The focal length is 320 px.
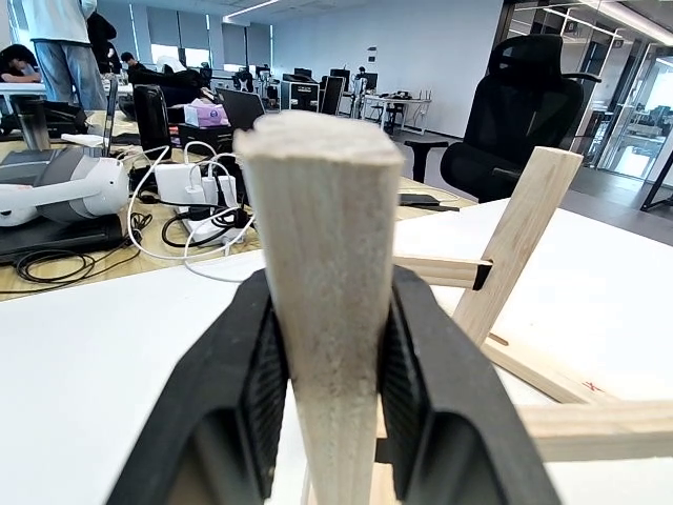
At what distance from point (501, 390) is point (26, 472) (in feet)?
1.05

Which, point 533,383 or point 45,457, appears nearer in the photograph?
point 45,457

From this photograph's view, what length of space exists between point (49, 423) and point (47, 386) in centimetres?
4.1

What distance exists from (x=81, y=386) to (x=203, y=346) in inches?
12.23

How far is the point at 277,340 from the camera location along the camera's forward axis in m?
0.07

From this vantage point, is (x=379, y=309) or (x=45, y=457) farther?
(x=45, y=457)

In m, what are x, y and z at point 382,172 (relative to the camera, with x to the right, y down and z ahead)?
(0.008, -0.015, 0.055)

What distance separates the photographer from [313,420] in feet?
0.28

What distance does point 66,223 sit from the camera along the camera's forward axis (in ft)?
1.60

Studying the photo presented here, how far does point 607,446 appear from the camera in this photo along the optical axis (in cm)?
10.2

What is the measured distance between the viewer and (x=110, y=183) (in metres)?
0.49

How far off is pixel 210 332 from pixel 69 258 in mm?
528

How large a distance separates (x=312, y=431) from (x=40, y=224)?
612 mm

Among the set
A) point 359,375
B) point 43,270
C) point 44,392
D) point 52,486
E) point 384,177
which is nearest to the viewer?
point 384,177

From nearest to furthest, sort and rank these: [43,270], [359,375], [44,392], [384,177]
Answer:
[384,177] → [359,375] → [44,392] → [43,270]

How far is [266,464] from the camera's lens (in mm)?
64

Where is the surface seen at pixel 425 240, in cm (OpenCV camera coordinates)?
(17.0, -3.9, 59.9)

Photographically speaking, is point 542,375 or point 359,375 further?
point 542,375

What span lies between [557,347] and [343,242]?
0.43 metres

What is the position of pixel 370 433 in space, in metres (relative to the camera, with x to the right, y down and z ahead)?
(0.010, 0.048, 0.089)

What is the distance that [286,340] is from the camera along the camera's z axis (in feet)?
0.23

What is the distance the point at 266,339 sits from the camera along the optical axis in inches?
2.50

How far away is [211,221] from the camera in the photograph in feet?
1.78
